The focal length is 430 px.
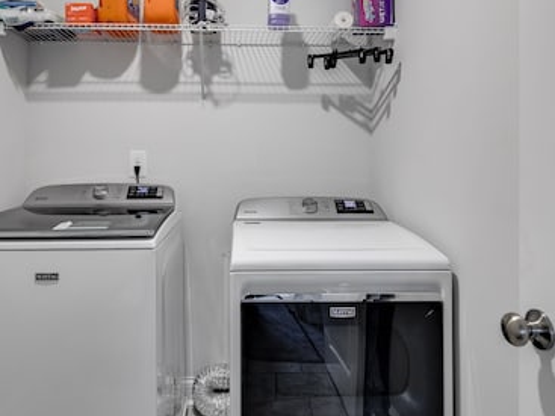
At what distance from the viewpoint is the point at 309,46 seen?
2.16 m

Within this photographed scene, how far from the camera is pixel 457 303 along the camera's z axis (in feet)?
4.81

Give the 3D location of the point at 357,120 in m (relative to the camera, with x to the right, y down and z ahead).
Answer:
(0.40, -0.47, 2.24)

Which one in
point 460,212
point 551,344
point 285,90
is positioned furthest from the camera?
point 285,90

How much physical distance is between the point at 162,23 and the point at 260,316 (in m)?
1.36

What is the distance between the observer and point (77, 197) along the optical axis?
1978mm

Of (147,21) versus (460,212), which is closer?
(460,212)

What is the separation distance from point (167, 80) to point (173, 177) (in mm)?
502

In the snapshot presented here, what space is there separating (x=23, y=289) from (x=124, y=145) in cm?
96

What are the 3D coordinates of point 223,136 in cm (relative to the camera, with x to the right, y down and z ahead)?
(-29, -38, 217)

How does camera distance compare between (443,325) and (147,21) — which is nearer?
(443,325)

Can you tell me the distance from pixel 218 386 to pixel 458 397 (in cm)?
117

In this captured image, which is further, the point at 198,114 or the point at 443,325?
the point at 198,114

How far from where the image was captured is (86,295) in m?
1.39

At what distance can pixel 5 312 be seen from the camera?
1.36 m

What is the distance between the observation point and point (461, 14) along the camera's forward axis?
1.32 metres

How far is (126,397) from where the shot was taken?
4.72ft

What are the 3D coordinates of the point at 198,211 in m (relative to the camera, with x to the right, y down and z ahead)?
(-0.42, 0.01, 2.20)

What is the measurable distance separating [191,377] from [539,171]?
1963 mm

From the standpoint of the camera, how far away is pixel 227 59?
2.13 m

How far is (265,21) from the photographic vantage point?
2.13 meters

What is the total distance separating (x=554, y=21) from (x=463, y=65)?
601 millimetres

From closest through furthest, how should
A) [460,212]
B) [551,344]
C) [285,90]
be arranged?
[551,344], [460,212], [285,90]
